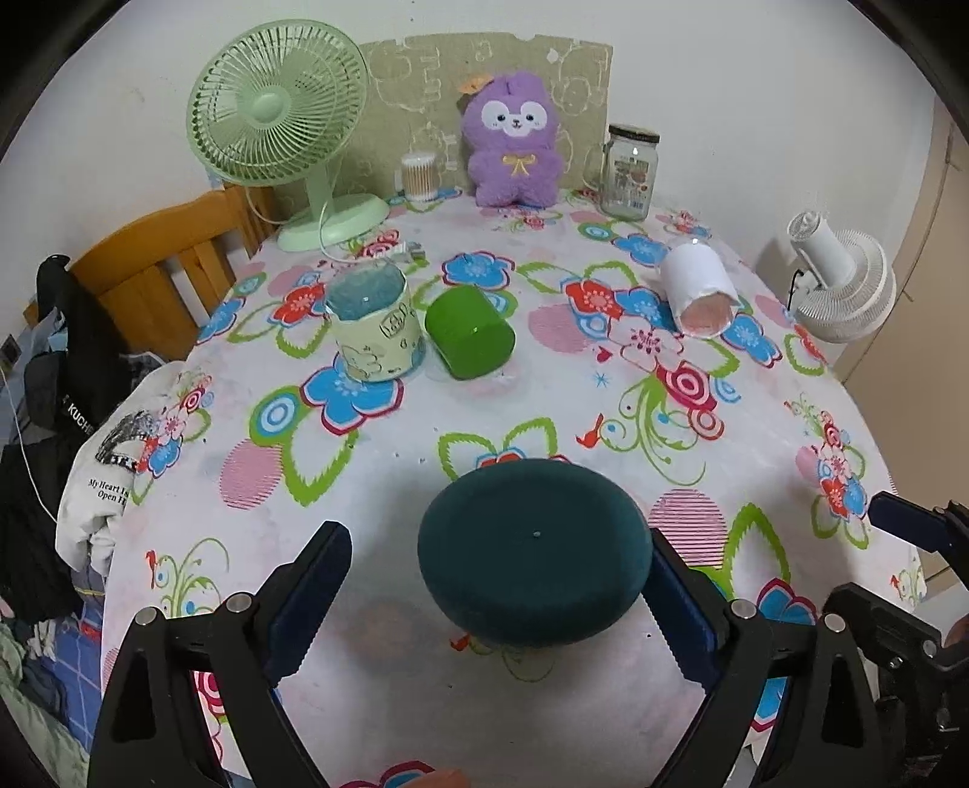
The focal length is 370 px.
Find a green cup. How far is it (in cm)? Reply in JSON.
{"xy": [472, 337], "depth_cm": 23.9}
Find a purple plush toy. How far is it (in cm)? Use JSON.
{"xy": [509, 124], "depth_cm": 39.3}
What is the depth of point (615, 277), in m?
0.359
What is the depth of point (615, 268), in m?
0.373
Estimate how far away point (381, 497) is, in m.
0.217
